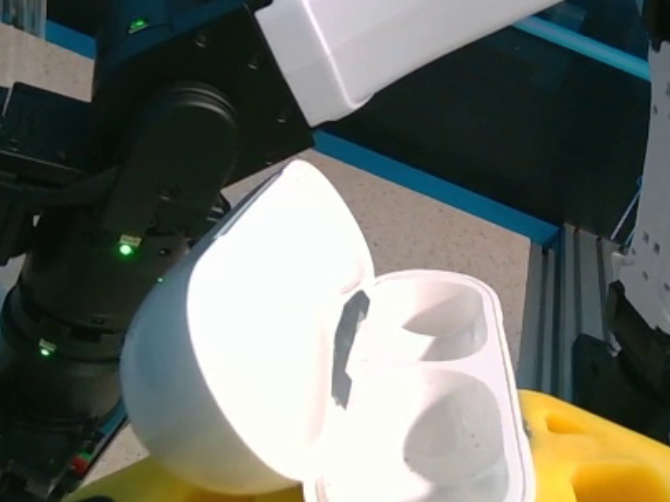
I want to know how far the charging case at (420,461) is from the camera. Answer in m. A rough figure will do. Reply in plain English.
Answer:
In this image, the depth of the charging case at (420,461) is roughly 0.07 m.
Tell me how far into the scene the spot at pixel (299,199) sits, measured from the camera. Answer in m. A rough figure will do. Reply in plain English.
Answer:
The z-distance from the camera to the spot at pixel (299,199) is 0.09 m.
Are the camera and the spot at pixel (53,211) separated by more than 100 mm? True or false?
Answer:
true
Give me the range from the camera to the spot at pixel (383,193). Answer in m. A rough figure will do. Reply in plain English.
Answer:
The camera is separated from the spot at pixel (383,193) by 0.71 m.
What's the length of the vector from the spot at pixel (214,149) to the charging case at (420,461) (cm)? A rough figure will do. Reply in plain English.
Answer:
Measured point to point, the spot at pixel (214,149) and the charging case at (420,461) are 16 cm apart.
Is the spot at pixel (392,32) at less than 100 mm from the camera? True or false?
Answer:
false
